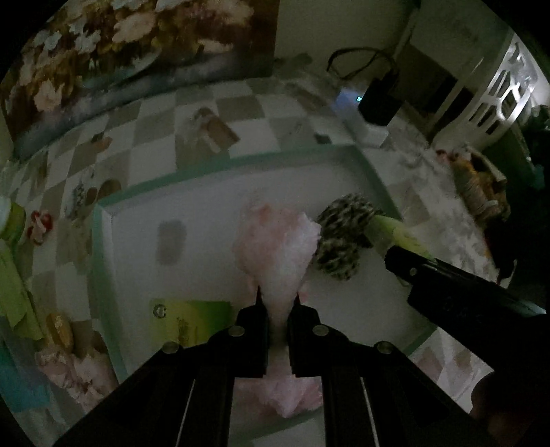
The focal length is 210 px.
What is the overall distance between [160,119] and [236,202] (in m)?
0.187

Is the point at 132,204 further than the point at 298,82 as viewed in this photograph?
No

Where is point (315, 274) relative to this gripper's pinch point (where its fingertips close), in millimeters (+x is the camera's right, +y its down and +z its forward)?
(38, 0, 58)

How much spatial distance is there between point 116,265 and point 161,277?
53mm

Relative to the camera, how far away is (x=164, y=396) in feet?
0.140

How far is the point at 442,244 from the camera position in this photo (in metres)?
0.236

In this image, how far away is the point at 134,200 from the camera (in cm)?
17.9

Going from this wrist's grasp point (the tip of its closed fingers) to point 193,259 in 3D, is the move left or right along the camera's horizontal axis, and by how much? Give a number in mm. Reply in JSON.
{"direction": "left", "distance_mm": 71}

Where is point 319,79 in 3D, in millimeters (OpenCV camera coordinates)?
(94, -324, 341)

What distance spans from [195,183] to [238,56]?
0.271 meters

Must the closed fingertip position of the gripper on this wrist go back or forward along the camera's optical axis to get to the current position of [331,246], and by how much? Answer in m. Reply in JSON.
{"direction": "forward", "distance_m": 0.039}

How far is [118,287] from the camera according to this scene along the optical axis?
154 millimetres

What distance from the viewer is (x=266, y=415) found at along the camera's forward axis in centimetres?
13.4

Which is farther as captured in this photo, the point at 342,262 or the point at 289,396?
the point at 342,262

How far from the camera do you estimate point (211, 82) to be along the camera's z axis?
0.289 meters

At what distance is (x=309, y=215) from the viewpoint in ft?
0.685

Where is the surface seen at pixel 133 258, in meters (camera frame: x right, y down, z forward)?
(-0.133, 0.020, 0.167)

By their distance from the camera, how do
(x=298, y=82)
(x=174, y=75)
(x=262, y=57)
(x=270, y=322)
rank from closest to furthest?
(x=270, y=322) → (x=174, y=75) → (x=262, y=57) → (x=298, y=82)

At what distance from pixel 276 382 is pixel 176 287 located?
11.4 centimetres

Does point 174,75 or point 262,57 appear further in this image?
point 262,57

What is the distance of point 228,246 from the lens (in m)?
0.186

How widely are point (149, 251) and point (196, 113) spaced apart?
0.202 m

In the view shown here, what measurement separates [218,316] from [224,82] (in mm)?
364

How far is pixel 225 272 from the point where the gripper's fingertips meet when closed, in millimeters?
63

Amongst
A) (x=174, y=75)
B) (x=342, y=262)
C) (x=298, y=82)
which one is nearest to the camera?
(x=342, y=262)

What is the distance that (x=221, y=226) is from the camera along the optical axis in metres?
0.191

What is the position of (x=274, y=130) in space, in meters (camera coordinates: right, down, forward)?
(0.000, -0.139, 0.253)
